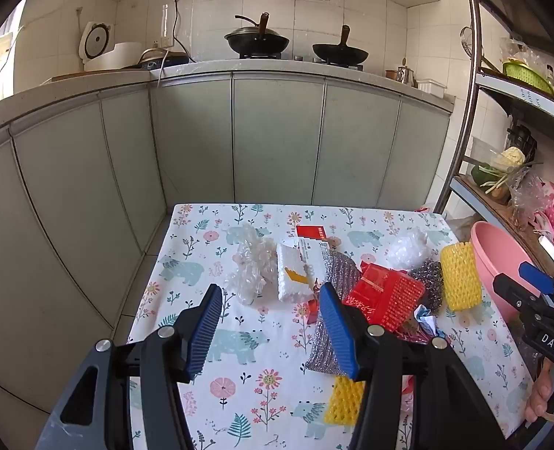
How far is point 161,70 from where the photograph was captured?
0.69 metres

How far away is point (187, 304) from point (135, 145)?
784 mm

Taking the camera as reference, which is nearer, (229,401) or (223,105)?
(229,401)

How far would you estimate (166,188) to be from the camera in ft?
3.42

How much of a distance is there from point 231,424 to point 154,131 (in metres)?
1.08

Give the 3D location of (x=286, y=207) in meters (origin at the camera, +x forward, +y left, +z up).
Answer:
(0.381, -0.015, 0.029)

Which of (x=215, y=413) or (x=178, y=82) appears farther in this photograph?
(x=178, y=82)

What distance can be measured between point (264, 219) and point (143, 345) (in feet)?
0.99

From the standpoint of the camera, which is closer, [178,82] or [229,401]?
[229,401]

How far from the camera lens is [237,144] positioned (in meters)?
0.96

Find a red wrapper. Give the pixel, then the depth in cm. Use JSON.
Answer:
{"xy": [387, 298], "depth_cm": 19.0}

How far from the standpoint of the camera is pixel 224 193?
110.5 centimetres

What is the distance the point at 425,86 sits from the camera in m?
0.85

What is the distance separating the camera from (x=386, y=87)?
816mm

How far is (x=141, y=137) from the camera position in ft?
2.50

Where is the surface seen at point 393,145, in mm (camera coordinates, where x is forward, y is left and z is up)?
(1002, -600, 414)

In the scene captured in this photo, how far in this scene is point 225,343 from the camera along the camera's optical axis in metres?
0.20

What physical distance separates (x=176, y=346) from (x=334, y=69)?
103.7 centimetres
